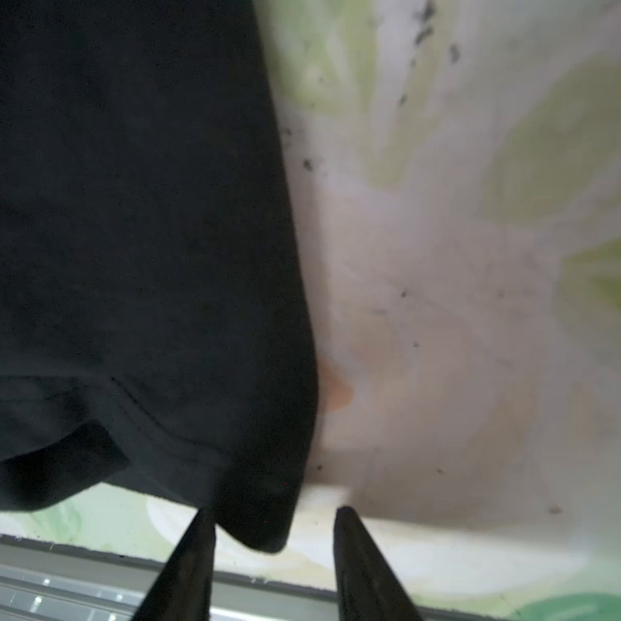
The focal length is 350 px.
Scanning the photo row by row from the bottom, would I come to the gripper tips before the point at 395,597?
No.

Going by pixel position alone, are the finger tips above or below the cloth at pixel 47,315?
Below.

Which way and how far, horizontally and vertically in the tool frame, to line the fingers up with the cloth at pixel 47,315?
Left 49 millimeters, then up 55 millimeters.

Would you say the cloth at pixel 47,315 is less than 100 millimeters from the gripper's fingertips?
Yes.

